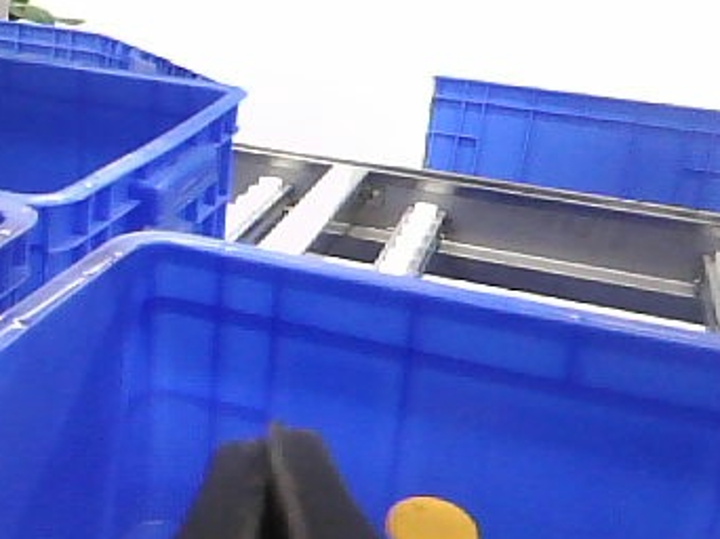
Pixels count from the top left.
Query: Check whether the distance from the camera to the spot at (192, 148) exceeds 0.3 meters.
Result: yep
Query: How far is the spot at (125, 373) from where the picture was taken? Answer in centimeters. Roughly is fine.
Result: Approximately 49 centimeters.
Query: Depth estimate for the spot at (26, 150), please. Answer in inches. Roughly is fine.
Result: About 33 inches from the camera.
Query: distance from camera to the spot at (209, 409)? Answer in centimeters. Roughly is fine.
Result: The spot at (209, 409) sits about 51 centimeters away.
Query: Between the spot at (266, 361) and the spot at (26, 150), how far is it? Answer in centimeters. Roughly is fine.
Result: roughly 44 centimeters
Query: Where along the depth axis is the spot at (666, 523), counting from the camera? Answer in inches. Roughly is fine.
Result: About 19 inches from the camera.
